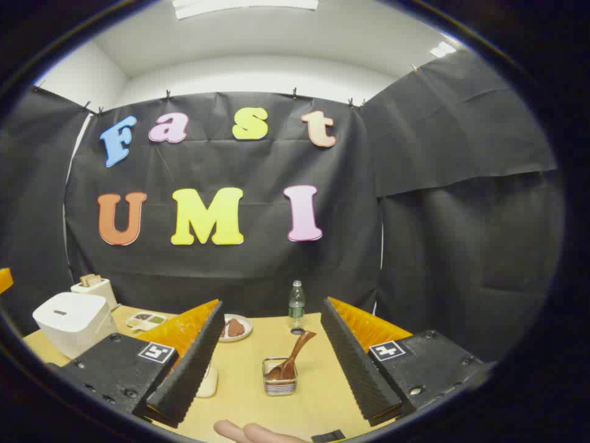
Which object has the greater depth, the surface at (193,323) or the surface at (422,295)?
=> The surface at (422,295).
Which object has the greater depth, the surface at (341,358) or the surface at (339,88)?
=> The surface at (339,88).
How far apart, point to point, are the surface at (339,88) and the surface at (422,295)?
=> 1.616 metres.
